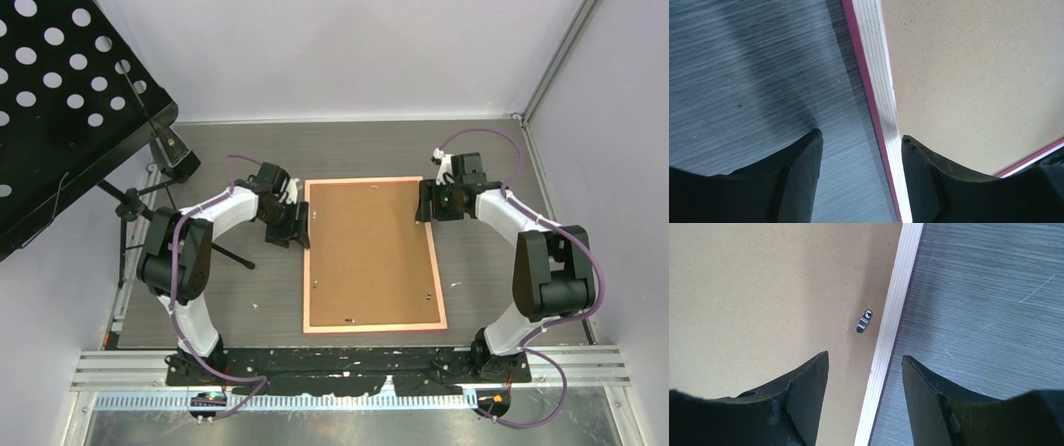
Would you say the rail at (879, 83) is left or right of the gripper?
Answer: right
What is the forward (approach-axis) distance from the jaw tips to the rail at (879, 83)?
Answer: 0.020 m
